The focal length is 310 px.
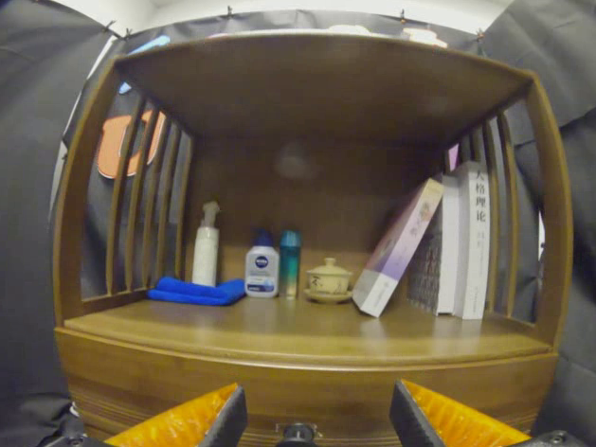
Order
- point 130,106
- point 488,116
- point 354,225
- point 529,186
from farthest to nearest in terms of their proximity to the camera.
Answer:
1. point 130,106
2. point 529,186
3. point 354,225
4. point 488,116

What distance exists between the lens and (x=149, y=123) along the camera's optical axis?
0.45m

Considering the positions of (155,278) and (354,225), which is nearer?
(155,278)

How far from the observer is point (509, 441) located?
0.06 metres

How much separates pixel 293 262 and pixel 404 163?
335 millimetres

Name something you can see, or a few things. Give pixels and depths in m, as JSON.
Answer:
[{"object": "countertop", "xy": [292, 325], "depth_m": 0.349}, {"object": "saucer", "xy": [329, 299], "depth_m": 0.497}, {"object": "folded blue cloth", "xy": [195, 291], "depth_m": 0.451}, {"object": "white spray bottle", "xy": [207, 243], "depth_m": 0.562}, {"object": "teal bottle", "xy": [290, 264], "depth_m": 0.572}, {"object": "wooden cabinet", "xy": [311, 377], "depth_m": 0.219}]

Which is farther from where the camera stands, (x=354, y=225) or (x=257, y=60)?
(x=354, y=225)

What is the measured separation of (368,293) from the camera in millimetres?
413

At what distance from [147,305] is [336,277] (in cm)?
31.2

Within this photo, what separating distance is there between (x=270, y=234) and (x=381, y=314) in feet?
0.89

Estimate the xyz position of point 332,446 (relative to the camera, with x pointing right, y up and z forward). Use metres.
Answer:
(0.027, -0.229, 0.203)

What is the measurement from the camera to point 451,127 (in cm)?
49.4

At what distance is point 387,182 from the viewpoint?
0.61 meters

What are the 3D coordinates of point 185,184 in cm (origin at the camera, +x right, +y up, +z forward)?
(-23.2, 9.9, 59.7)

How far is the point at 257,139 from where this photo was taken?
2.099 ft

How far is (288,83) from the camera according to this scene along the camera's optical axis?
1.364 ft

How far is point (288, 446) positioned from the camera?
17.1cm

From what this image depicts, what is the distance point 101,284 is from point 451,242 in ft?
3.64
